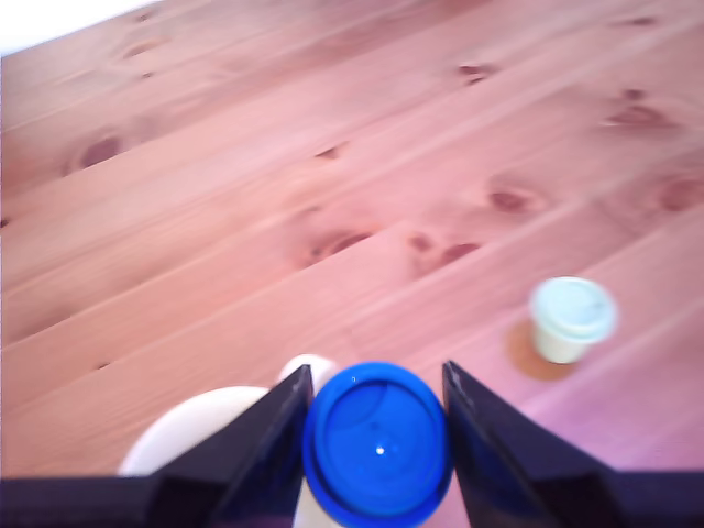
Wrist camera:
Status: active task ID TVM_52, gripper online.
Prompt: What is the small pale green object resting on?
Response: It is resting on a wooden surface made of planks.

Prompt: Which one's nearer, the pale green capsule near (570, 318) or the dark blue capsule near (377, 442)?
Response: The dark blue capsule

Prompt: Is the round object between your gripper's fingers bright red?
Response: No, the round object between the fingers is blue.

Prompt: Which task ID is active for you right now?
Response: TVM_52

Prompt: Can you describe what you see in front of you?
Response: I see a reddish-pink wooden surface with dark knots running across its planks. A round blue object is between my black gripper fingers, and a small pale green capsule-like item sits on the wood to the right. Some white rounded shapes are partly hidden behind the gripper at the lower left.

